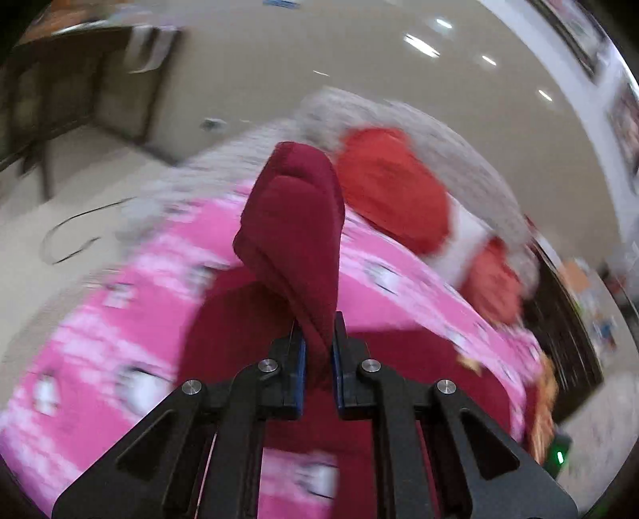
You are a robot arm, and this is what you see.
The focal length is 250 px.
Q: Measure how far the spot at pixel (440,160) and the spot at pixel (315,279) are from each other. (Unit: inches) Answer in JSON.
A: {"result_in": 34.6}
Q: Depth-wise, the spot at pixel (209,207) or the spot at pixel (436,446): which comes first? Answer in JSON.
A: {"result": "spot at pixel (436,446)"}
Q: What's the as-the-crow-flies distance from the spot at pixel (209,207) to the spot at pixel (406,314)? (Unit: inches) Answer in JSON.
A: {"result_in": 12.3}
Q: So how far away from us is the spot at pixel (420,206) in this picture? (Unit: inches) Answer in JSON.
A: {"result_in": 25.3}
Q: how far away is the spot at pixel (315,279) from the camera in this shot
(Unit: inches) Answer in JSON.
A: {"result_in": 4.0}
